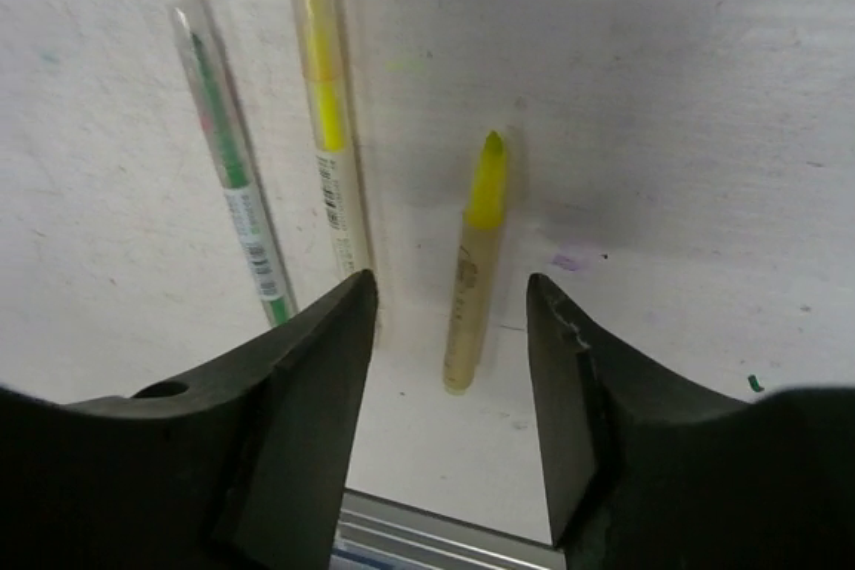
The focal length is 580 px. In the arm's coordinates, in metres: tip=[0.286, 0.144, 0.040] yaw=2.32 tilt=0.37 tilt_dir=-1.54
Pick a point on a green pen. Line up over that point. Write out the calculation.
Green pen: pixel (196, 36)
Spot straight below the gripper: (468, 248)
Error right in the picture: about -0.072 m
Error up in the picture: about 0.053 m
Picture right, in the arm's axes = (cos(yaw), sin(yaw)) = (cos(2.32), sin(2.32)) = (-0.681, 0.732)
Picture up, in the arm's axes = (-sin(yaw), cos(yaw)) = (-0.732, -0.681)
Move = error right * picture right + error up * picture up = -0.072 * (-0.681, 0.732) + 0.053 * (-0.732, -0.681) = (0.010, -0.089) m
Goal = tip + move = (0.286, 0.144) + (0.010, -0.089) = (0.296, 0.055) m
Distance to move = sqrt(0.010^2 + (-0.089)^2) = 0.090 m
Already lined up (within 0.02 m)? 0.090 >= 0.02, so no
